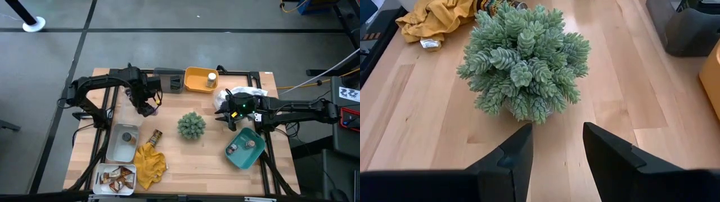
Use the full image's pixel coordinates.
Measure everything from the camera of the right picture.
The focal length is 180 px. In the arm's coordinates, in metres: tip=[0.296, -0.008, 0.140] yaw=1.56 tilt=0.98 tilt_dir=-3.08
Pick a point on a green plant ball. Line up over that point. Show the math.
Green plant ball: at (523, 61)
Going straight down, the gripper lands at: (560, 181)
Gap right in the picture ≈ -0.028 m
Gap up in the picture ≈ 0.083 m
Picture right, in the arm's axes = (cos(yaw), sin(yaw)) = (cos(1.56), sin(1.56)) = (0.011, 1.000)
Picture up, in the arm's axes = (-sin(yaw), cos(yaw)) = (-1.000, 0.011)
Move = gap right * picture right + gap up * picture up = -0.028 * (0.011, 1.000) + 0.083 * (-1.000, 0.011) = (-0.083, -0.027) m
New position = tip + move = (0.296, -0.008) + (-0.083, -0.027) = (0.213, -0.035) m
Distance to move = sqrt((-0.083)^2 + (-0.027)^2) = 0.087 m
Lined up before moving (within 0.02 m)? 0.087 >= 0.02, so no
